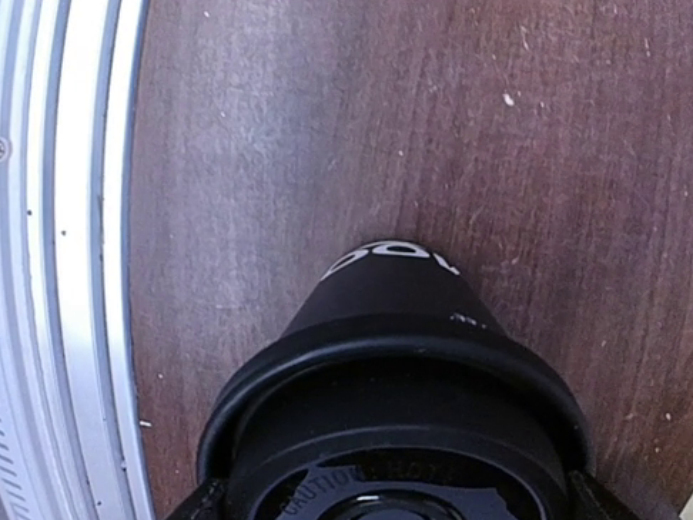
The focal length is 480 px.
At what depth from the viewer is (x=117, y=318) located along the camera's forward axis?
21.2 cm

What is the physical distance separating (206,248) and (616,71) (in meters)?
0.188

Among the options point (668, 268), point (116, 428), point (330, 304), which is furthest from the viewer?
point (116, 428)

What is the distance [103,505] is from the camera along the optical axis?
0.805ft

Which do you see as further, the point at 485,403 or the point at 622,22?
the point at 622,22

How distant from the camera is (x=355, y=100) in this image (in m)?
0.180

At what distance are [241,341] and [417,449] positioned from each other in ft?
0.488

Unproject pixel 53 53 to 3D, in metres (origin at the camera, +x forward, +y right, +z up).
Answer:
(0.181, -0.137, 0.093)

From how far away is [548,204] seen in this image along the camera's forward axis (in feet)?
0.603

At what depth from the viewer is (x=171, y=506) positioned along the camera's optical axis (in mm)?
241

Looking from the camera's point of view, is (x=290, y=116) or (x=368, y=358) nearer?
(x=368, y=358)

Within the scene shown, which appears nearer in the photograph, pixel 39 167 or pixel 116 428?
pixel 39 167

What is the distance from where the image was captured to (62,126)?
190 millimetres

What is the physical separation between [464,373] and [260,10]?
16.1cm

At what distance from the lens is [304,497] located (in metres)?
0.077

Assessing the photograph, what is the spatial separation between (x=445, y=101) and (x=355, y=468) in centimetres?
14.5

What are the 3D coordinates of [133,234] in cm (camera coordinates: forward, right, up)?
(20.1, -9.5, 1.1)

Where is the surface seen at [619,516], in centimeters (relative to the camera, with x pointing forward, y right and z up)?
(6.7, 4.6, -4.5)

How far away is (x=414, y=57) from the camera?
0.174 meters

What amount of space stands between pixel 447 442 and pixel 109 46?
0.665 feet

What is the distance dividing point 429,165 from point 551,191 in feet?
0.167

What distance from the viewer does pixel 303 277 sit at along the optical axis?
0.199 meters

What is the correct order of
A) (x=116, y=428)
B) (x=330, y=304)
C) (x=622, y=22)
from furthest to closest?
(x=116, y=428) → (x=622, y=22) → (x=330, y=304)
